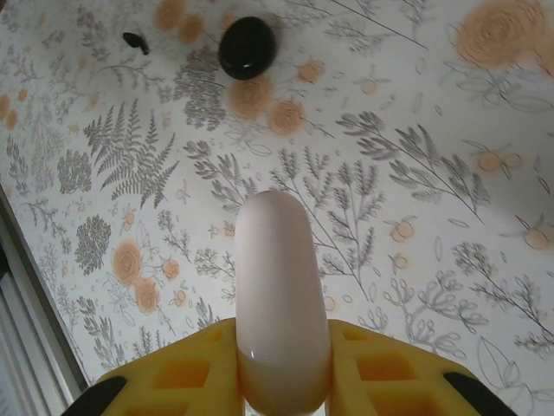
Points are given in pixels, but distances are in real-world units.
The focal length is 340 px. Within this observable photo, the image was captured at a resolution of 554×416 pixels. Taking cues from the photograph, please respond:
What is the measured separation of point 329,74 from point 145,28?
224mm

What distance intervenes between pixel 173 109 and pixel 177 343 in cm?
27.9

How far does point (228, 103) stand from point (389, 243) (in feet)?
0.572

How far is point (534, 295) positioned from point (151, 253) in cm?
28.3

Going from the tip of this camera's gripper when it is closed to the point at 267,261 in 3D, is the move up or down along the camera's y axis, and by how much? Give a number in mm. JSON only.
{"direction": "up", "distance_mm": 23}

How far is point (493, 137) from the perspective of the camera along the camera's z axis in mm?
191

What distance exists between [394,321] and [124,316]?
246 millimetres

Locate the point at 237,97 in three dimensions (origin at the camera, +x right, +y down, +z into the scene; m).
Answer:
(-0.035, -0.092, 0.282)

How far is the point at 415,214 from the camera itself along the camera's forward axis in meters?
0.206

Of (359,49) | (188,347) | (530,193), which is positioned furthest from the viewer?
(359,49)

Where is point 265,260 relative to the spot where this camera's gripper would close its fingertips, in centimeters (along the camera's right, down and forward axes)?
(-0.5, -2.3, -1.1)

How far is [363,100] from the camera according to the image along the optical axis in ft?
0.756

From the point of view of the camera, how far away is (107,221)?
0.343m

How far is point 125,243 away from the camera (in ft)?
1.072

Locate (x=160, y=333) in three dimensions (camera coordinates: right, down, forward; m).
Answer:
(-0.104, 0.109, 0.292)

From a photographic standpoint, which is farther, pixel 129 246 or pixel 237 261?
pixel 129 246

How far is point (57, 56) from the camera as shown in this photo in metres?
0.428

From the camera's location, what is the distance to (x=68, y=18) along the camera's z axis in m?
0.426

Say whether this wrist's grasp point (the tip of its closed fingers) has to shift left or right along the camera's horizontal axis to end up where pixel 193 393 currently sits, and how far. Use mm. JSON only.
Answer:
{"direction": "left", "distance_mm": 16}

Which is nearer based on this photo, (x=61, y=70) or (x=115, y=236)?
(x=115, y=236)

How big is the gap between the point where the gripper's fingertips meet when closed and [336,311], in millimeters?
138

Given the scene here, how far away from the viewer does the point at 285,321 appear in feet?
0.243

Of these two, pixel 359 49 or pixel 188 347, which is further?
pixel 359 49

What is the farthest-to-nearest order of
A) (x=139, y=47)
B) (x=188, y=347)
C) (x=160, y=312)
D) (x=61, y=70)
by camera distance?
(x=61, y=70) → (x=139, y=47) → (x=160, y=312) → (x=188, y=347)

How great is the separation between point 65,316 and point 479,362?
38.3 cm

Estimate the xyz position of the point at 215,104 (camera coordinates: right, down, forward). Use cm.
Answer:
(-5.6, -8.9, 29.3)

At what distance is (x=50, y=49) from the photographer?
0.438m
